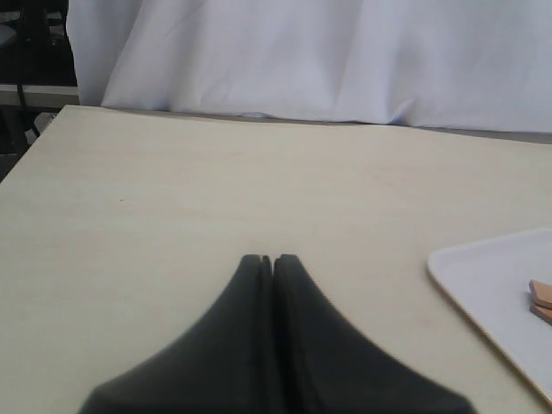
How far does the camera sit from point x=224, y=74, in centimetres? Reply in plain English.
Seen from the camera, point x=224, y=74 lies at a depth of 62.6 cm.

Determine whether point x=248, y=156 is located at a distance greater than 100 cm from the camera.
No.

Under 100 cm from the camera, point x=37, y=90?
Yes.

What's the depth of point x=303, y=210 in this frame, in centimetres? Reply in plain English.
The z-distance from the camera to point x=303, y=210 is 48.0 cm.

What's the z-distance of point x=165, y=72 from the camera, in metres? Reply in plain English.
The z-distance from the camera to point x=165, y=72 is 0.624 m.

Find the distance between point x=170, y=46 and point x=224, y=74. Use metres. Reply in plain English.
The Euclidean distance from point x=170, y=46 to point x=224, y=74 measures 0.081 m.

